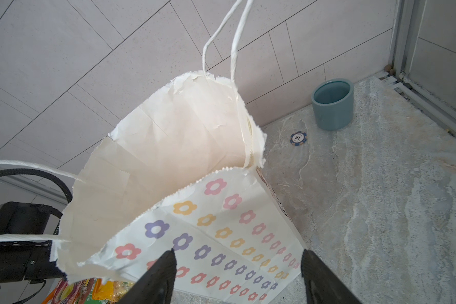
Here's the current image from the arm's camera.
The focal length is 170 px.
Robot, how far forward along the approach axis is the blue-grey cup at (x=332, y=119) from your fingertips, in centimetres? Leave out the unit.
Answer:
29.3
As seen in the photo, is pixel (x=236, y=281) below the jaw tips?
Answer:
yes
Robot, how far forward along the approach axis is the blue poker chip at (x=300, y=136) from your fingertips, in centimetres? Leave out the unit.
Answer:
33.6
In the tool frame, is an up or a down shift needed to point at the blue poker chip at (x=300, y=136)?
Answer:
down
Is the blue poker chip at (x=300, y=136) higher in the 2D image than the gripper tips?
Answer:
yes
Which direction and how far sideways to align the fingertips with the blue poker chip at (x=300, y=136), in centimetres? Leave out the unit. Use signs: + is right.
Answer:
+15.7
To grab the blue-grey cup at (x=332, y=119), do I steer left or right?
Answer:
right
